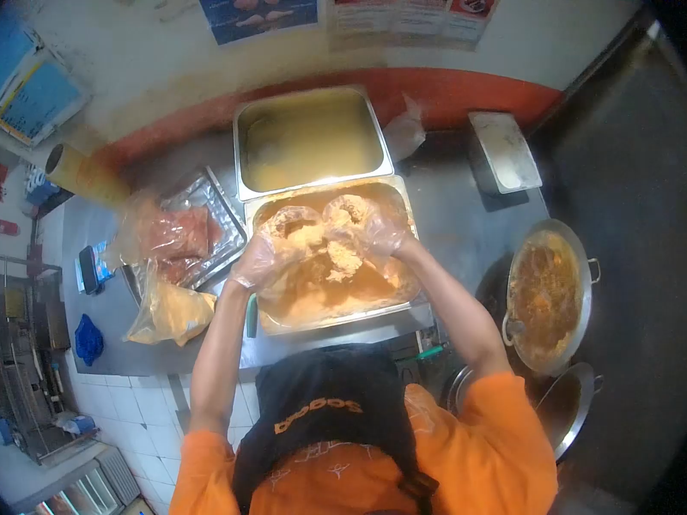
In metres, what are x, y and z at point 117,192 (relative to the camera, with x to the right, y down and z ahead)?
(-0.654, -0.187, 0.543)

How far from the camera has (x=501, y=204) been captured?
89.2 centimetres

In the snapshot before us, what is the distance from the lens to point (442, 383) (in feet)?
2.575

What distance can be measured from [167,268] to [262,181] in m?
0.330

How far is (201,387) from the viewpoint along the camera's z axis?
32.4cm

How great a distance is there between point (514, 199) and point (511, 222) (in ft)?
0.379

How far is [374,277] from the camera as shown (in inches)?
23.54

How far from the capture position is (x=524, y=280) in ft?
2.105

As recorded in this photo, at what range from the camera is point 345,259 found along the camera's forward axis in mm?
416

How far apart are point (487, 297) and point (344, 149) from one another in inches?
27.67

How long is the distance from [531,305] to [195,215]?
3.151 ft

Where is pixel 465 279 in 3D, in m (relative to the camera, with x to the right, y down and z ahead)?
(0.425, 0.078, 0.854)

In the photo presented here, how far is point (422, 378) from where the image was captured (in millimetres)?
774

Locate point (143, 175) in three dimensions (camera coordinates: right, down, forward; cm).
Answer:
(-56.2, -23.0, 56.4)

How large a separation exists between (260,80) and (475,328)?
693 millimetres

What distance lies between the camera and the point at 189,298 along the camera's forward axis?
1.643ft

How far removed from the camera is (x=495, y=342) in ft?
1.141

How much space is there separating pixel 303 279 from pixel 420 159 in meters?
0.649
